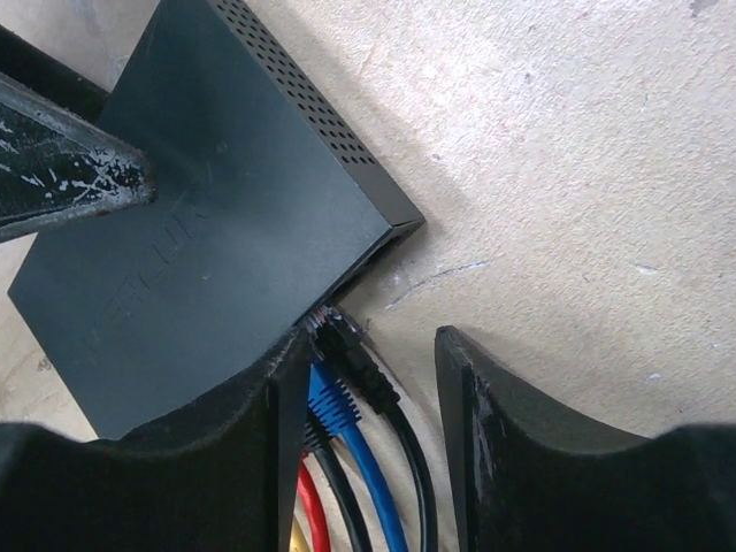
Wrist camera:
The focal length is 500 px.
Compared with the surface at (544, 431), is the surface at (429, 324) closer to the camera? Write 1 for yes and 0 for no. 0
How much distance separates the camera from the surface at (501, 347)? 14.3 cm
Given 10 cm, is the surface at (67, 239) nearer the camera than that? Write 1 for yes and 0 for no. 0
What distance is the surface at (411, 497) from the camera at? 16.7 cm
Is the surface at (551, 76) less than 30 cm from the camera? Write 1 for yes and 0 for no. 1
